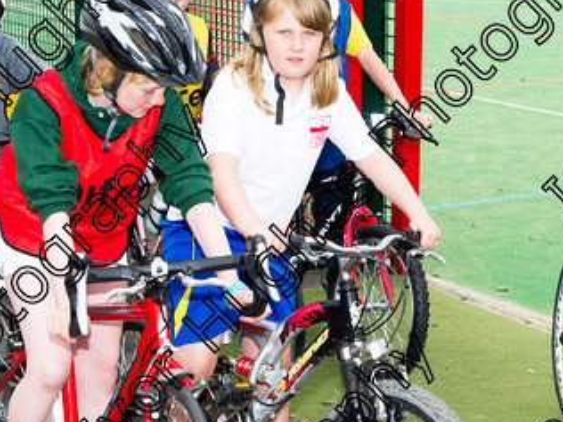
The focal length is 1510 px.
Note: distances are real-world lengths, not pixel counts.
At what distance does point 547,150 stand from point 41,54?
146 inches

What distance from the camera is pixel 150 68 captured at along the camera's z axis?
3.72m

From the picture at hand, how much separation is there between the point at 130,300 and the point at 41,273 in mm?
386

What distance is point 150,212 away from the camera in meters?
5.74

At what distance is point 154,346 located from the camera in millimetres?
3976

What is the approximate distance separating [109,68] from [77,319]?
28.4 inches

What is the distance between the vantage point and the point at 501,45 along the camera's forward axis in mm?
16691

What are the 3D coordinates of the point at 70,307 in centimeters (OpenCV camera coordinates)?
(-51, 23, 365)

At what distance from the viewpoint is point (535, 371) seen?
639cm

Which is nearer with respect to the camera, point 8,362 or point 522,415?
point 8,362

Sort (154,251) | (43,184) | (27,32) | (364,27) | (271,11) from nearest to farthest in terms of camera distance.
(43,184) < (271,11) < (154,251) < (364,27) < (27,32)

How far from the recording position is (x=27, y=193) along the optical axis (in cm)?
392

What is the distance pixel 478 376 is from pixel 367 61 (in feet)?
4.68

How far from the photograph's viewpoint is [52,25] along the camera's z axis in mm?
10926

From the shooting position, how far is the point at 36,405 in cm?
422

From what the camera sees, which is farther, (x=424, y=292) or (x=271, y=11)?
(x=424, y=292)

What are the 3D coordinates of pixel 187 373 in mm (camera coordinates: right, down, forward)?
(-245, 426, 3946)

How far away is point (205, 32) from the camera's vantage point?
6.28m

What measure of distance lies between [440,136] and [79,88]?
25.4 feet

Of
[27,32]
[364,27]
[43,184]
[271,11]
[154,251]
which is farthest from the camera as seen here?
[27,32]

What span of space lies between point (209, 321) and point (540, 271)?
354 centimetres

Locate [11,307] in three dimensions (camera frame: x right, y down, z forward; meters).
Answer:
(-0.84, 0.30, 4.68)

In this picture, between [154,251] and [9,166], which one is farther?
[154,251]
